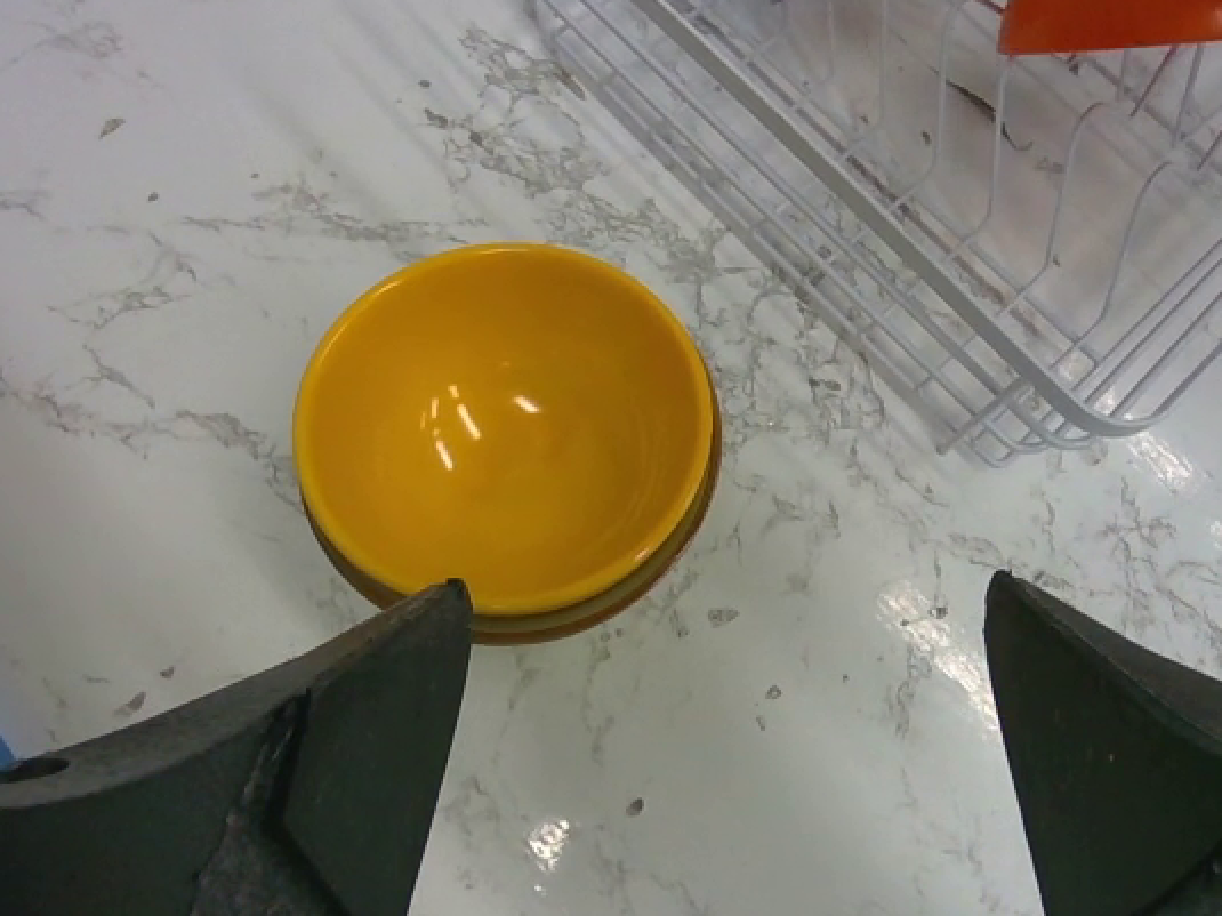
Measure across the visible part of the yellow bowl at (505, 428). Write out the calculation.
Real size ≈ 11.6 cm
Edges: (308, 365), (706, 513)
Size in the image = √((706 − 308)² + (513 − 365)²) = 425 px
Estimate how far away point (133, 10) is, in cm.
37.7
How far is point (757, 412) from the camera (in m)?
0.355
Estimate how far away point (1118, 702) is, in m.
0.097
